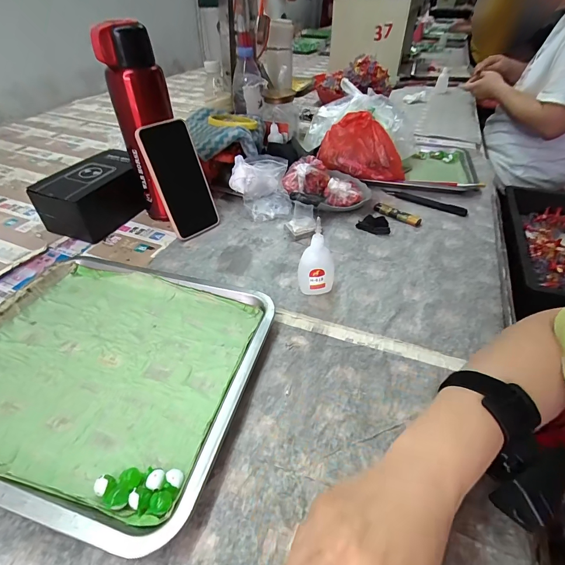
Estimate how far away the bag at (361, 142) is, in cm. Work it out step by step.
Edges: (316, 156), (400, 156)
Actual size parallel to the image plane ≈ 15.4 cm
Size in the image = 400 − 316 = 84 px
Focal length ≈ 330 px
Depth = focal length × actual size ÷ size in the image = 330 × 15.4 ÷ 84 = 60.5 cm
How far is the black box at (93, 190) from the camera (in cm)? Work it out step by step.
Edges: (43, 224), (139, 177)
Actual size parallel to the image plane ≈ 17.6 cm
Size in the image = √((139 − 43)² + (224 − 177)²) = 107 px
Depth = focal length × actual size ÷ size in the image = 330 × 17.6 ÷ 107 = 54.3 cm
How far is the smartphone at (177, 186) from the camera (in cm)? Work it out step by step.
Edges: (157, 123), (200, 234)
Actual size parallel to the image plane ≈ 17.8 cm
Size in the image = √((200 − 157)² + (234 − 123)²) = 119 px
Depth = focal length × actual size ÷ size in the image = 330 × 17.8 ÷ 119 = 49.4 cm
